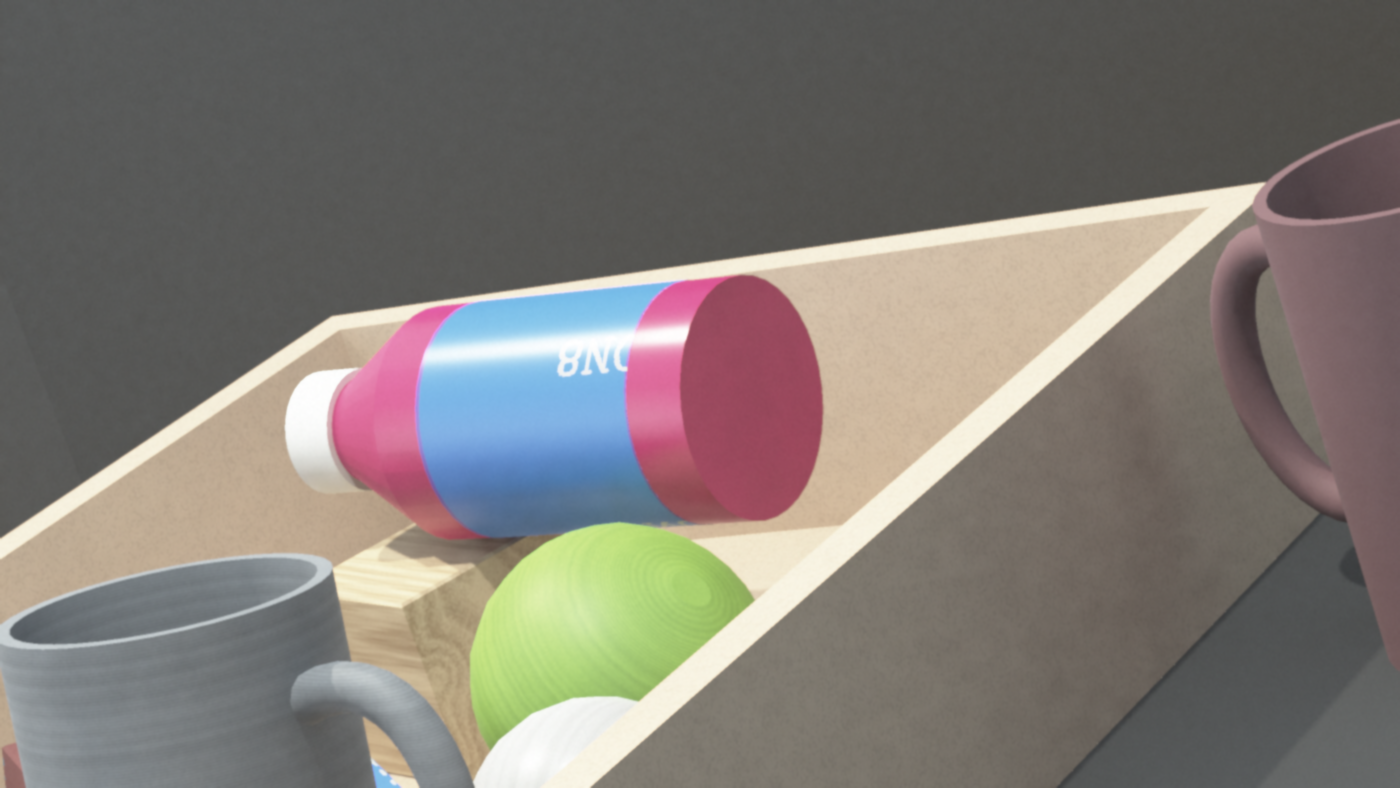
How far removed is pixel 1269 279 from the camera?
40.11 inches

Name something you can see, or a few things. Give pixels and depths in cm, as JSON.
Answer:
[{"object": "mug", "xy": [1331, 341], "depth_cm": 88.9}]

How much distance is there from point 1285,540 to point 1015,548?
0.117 metres

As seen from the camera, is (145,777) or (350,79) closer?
(145,777)

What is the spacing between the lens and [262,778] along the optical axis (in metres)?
0.824

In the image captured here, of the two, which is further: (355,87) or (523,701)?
(355,87)

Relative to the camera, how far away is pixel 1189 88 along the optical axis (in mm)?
1403

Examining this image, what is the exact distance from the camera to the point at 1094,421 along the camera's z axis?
37.40 inches

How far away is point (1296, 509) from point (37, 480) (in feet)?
6.038

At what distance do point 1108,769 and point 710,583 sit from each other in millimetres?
97

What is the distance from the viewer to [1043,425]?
3.061 ft

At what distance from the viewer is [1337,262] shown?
87.8 cm

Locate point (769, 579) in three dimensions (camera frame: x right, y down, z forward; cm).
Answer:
(1.8, 4.7, 110.2)

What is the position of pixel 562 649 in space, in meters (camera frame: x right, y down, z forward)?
(-0.030, 0.055, 0.932)

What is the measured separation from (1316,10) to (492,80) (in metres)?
0.313

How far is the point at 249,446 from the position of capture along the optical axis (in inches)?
45.47

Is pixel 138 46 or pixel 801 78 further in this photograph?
pixel 138 46

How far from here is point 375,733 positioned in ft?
3.454
